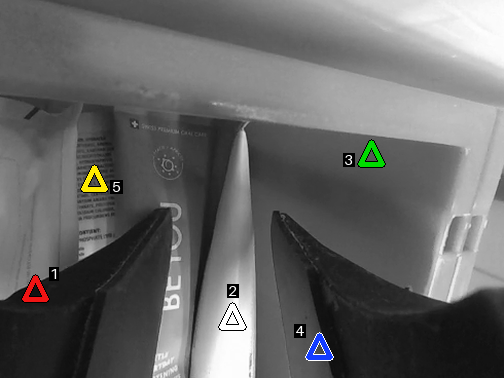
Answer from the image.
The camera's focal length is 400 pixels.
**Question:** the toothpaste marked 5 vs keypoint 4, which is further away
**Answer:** the toothpaste marked 5

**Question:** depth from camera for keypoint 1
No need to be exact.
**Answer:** ~8 centimetres

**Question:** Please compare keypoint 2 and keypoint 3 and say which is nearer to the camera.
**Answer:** keypoint 3

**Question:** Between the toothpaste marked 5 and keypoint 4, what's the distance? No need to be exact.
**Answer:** ~11 centimetres

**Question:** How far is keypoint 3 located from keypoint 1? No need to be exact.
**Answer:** ~10 centimetres

